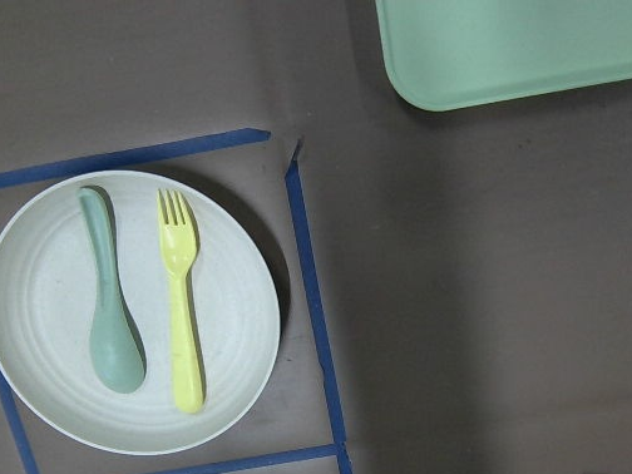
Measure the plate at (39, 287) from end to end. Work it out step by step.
True size ~ 20.2 cm
Endpoints: (24, 206), (238, 419)
Size in the image = sqrt((238 - 24)**2 + (419 - 206)**2) = 302 px
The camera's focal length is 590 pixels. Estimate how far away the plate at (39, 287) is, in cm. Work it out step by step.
Distance = focal length * true size / size in the image = 590 * 20.2 / 302 = 39.5 cm
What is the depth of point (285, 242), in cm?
41.5
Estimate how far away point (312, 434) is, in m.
0.456
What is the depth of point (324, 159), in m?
0.399
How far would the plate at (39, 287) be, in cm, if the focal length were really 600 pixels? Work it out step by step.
Distance = focal length * true size / size in the image = 600 * 20.2 / 302 = 40.1 cm
